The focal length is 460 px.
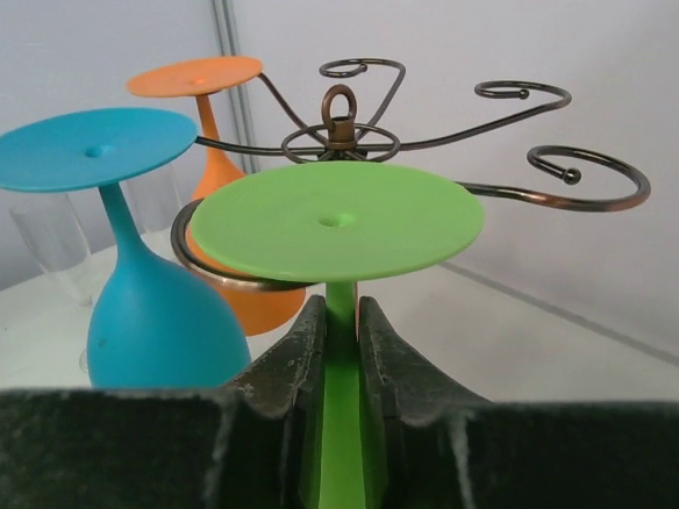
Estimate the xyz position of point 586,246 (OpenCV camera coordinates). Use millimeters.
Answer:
(305, -9, 551)

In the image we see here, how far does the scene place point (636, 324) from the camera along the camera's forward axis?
0.544 m

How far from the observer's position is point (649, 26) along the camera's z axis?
1.367 feet

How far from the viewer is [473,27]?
0.539 meters

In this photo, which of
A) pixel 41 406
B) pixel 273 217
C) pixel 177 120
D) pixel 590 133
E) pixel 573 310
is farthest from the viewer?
pixel 573 310

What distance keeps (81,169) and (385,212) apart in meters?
0.109

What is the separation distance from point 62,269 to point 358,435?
46.6 centimetres

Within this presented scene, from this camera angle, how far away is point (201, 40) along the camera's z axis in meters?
0.866

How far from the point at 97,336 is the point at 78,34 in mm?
721

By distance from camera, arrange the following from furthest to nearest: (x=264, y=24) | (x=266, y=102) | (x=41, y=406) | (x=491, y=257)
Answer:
(x=266, y=102) > (x=264, y=24) > (x=491, y=257) > (x=41, y=406)

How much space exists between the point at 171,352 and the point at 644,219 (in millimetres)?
508

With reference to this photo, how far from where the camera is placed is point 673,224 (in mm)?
470

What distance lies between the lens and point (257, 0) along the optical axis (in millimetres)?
798

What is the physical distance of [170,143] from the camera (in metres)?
0.170

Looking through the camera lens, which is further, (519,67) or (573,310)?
(573,310)

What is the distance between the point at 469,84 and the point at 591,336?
0.348 m

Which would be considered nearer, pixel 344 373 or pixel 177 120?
pixel 344 373

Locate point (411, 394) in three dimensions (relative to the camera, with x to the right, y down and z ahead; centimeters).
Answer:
(1.2, 2.3, 7.5)

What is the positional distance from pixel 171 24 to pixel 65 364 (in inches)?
23.93

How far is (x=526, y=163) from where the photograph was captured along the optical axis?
0.563 metres

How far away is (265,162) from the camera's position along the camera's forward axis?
3.257 ft

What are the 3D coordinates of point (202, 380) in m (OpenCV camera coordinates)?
(-0.063, 0.059, 0.212)
